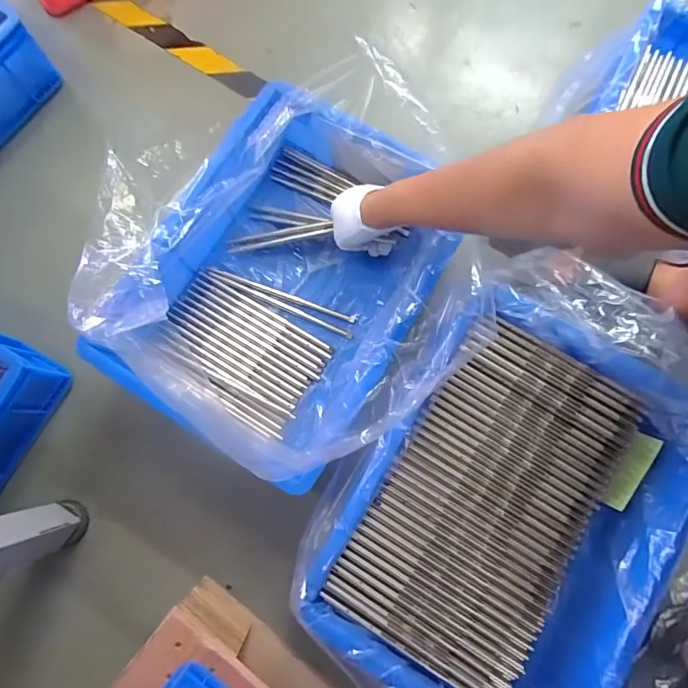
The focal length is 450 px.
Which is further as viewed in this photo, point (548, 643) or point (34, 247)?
point (34, 247)

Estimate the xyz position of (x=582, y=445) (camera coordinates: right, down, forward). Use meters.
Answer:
(0.264, 0.112, 0.496)

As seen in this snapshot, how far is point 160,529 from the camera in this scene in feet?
1.927

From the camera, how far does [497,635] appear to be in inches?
18.31

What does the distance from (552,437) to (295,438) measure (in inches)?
11.72

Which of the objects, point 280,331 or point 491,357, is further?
point 280,331

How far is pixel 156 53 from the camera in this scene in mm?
724

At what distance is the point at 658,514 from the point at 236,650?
46.3cm

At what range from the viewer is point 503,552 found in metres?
0.477

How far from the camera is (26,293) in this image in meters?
0.679

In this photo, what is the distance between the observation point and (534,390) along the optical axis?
0.502 meters

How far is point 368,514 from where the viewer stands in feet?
1.597

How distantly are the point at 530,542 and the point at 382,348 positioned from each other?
10.20 inches

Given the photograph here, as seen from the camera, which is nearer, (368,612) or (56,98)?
(368,612)

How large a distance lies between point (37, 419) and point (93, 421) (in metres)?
0.067

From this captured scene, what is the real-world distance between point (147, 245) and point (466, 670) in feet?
1.857

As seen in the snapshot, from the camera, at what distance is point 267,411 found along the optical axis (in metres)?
0.574

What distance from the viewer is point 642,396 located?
49.1cm

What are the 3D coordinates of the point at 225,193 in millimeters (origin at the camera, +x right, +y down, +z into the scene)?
(-144, -183, 547)

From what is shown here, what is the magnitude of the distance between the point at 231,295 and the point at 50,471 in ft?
1.059

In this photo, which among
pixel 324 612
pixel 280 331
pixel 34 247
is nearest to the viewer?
pixel 324 612

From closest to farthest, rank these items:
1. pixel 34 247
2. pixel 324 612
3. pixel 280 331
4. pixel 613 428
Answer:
pixel 324 612
pixel 613 428
pixel 280 331
pixel 34 247

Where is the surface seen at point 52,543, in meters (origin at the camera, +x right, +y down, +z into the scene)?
(-0.322, 0.221, 0.496)
